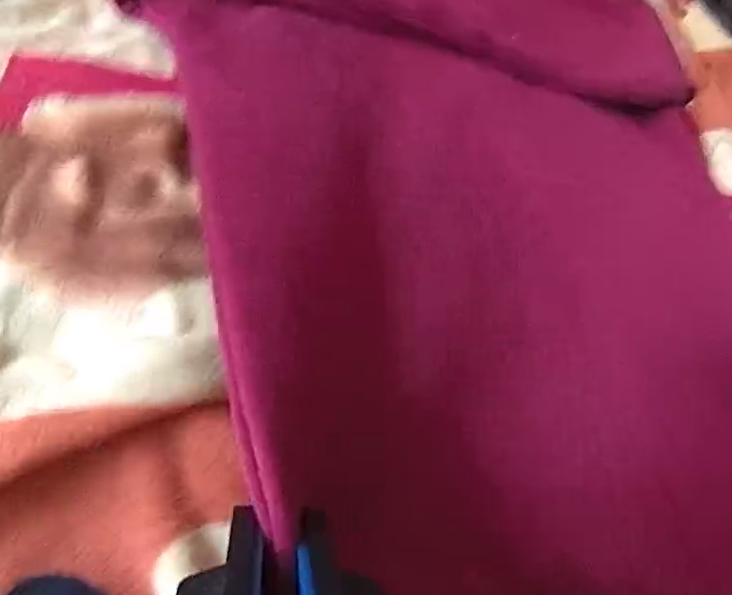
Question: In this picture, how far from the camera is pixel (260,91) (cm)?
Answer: Around 23.2 cm.

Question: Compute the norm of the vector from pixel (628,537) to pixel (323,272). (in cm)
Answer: Close to 15.0 cm.

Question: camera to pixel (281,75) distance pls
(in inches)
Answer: Maybe 9.7 in.

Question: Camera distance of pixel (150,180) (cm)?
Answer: Depth: 21.0 cm.

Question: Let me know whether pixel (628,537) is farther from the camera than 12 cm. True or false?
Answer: True.

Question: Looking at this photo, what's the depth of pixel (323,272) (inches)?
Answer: Pixel (323,272) sits about 7.5 in away.

